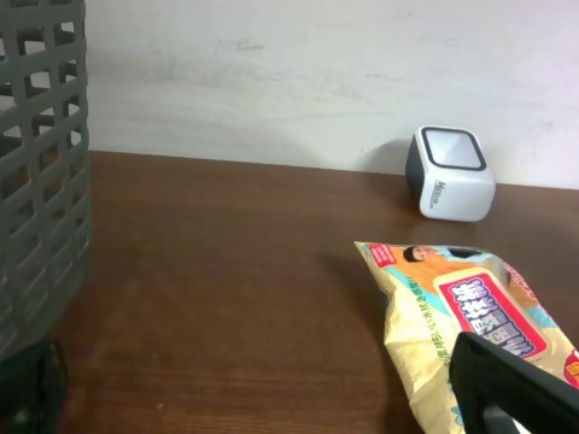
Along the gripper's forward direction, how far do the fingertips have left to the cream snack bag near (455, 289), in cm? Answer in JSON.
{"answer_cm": 18.5}

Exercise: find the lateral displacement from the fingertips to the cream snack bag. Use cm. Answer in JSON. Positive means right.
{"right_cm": 15.5}

